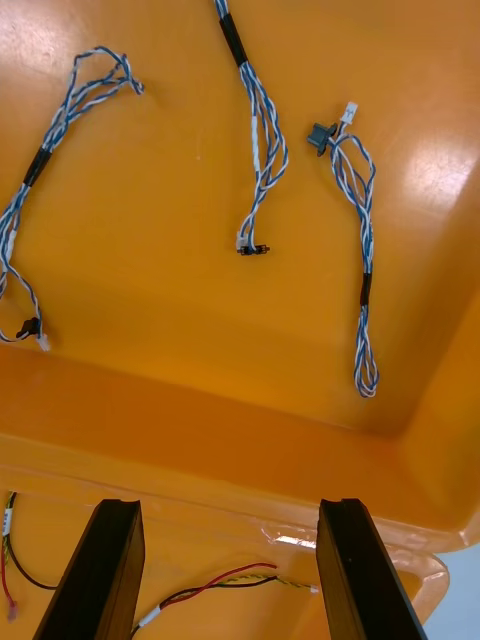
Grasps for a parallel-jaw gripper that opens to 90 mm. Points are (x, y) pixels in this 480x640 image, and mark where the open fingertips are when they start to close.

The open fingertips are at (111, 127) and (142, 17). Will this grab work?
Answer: Yes

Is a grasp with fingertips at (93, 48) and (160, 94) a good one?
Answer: No

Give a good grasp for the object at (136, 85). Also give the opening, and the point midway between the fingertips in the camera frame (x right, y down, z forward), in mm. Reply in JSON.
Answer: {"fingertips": [[81, 94], [150, 51]], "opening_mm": 36, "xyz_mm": [-51, -109, 173]}

